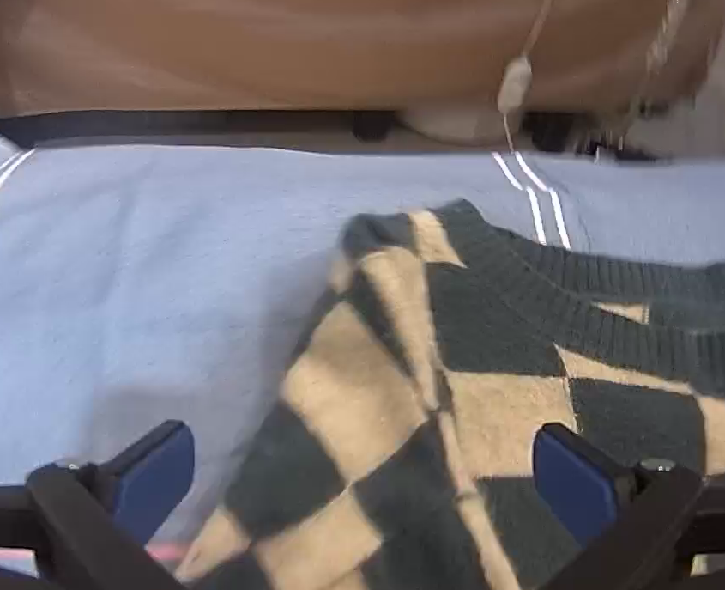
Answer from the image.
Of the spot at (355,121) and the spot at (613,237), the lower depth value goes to the spot at (613,237).
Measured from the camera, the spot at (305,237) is 33.9 cm away.
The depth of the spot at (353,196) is 36.0 cm.
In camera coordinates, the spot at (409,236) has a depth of 29.8 cm.
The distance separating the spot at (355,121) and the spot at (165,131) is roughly 35.8 cm.
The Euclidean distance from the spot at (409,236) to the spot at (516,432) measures 10.3 cm.
